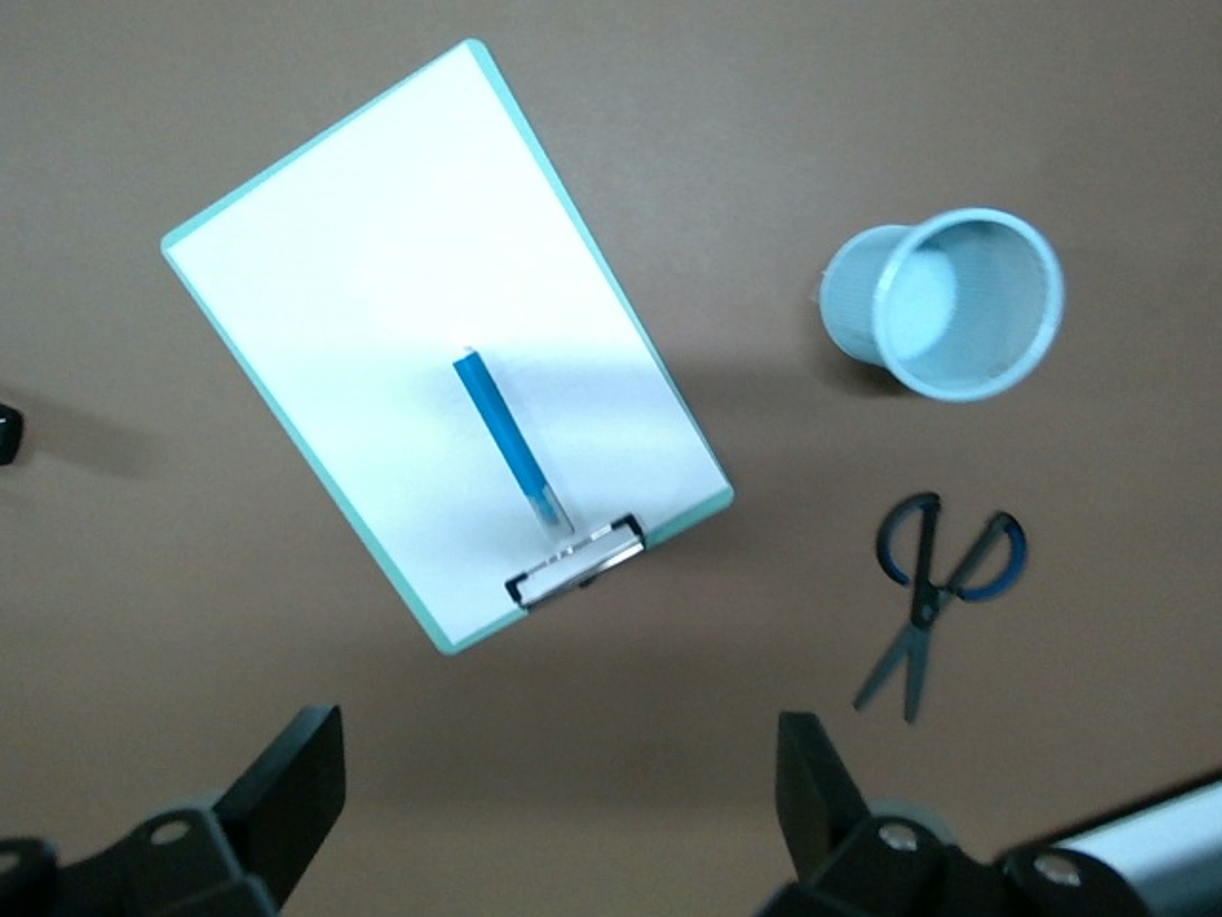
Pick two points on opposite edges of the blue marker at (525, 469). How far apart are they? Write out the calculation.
Physical span ≈ 12.8 cm
Opposite edges: (465, 358), (563, 538)
Apparent span = sqrt((563 - 465)^2 + (538 - 358)^2) = 205 px
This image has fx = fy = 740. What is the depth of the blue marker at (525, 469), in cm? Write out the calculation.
Distance from the camera = focal length * physical span / apparent span = 740 * 12.8 / 205 = 46.2 cm
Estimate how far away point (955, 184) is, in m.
0.429
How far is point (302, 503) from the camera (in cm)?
47.0
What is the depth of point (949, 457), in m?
0.468
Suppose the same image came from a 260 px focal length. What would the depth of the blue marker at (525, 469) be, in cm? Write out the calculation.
Distance from the camera = focal length * physical span / apparent span = 260 * 12.8 / 205 = 16.2 cm
